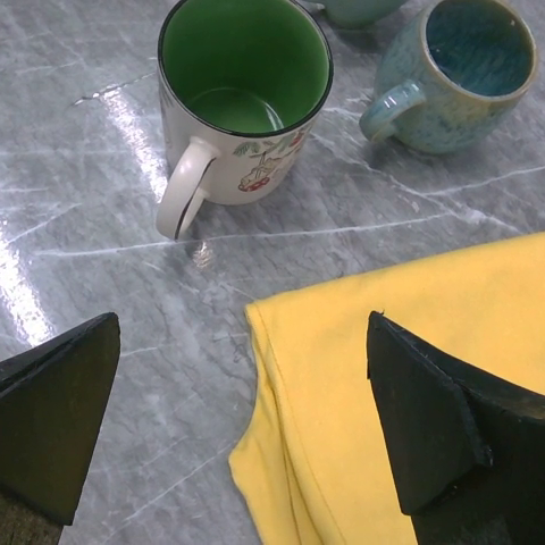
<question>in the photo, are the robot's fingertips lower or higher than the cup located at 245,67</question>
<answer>In the photo, the robot's fingertips appear lower than the cup located at 245,67.</answer>
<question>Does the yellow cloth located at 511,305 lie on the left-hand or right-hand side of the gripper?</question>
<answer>Right, no doubt.</answer>
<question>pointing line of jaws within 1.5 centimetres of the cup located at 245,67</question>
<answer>Nope</answer>
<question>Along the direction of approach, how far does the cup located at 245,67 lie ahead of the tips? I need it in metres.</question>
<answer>Estimated 0.243 metres.</answer>
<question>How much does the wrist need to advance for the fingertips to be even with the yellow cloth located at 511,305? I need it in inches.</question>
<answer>Close to 4.3 inches.</answer>
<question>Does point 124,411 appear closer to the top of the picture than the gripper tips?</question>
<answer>Nope.</answer>
